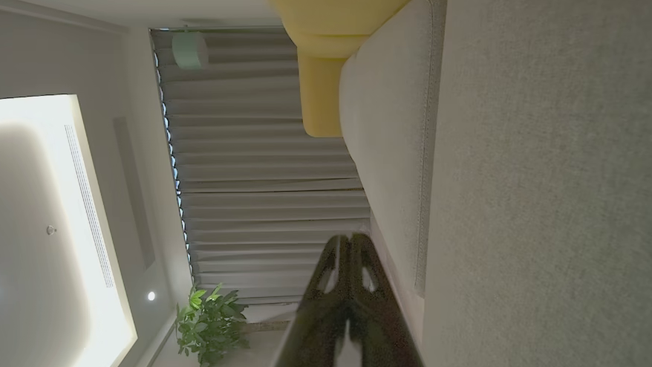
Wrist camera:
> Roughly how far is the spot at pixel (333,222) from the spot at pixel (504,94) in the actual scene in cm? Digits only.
377
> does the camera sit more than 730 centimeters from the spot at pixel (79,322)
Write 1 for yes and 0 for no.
0
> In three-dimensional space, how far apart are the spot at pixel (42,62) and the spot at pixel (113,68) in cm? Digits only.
83
